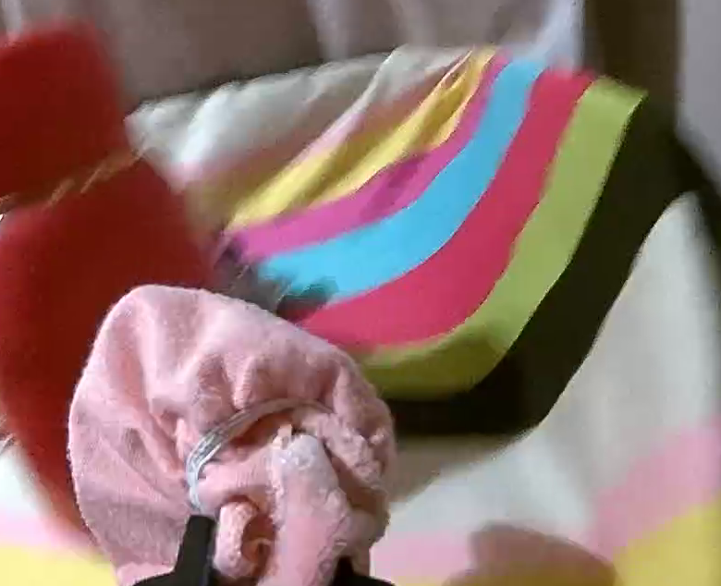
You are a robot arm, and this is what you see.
Compute the depth of the red container near x=65, y=242 in camera coordinates. Tell me briefly.
Roughly 19.4 cm from the viewpoint.
Compute the depth of the spot at x=389, y=567 in camera coordinates. Tell me briefly.
Roughly 22.1 cm from the viewpoint.
Compute the depth of the pink fleece cloth near x=222, y=408 in camera coordinates. Tell me briefly.
Roughly 10.3 cm from the viewpoint.
Compute the depth of the spot at x=102, y=363 in camera coordinates. Tell me briefly.
Roughly 11.5 cm from the viewpoint.
Compute the depth of the spot at x=268, y=560 in camera coordinates. Tell me briefly.
Roughly 9.4 cm from the viewpoint.
Compute the depth of the spot at x=394, y=231 in camera coordinates. Tell me briefly.
Roughly 44.2 cm from the viewpoint.
Find the depth of the spot at x=347, y=389. Tell me briefly.
Looks like 11.1 cm.
